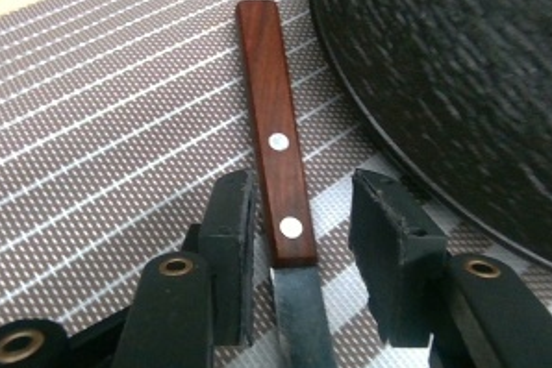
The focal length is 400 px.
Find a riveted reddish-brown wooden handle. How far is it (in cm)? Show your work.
Pixel: (273, 110)
Edges: (254, 136), (296, 130)
Apparent size = sqrt((296 - 254)^2 + (136 - 130)^2) = 42 px
True size: about 1.4 cm
Distance = focal length * true size / apparent size = 400 * 1.4 / 42 = 13.3 cm
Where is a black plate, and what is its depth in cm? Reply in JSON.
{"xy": [493, 52], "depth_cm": 14.9}
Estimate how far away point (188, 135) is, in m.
0.131
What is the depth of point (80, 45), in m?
0.144
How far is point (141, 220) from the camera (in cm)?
11.7
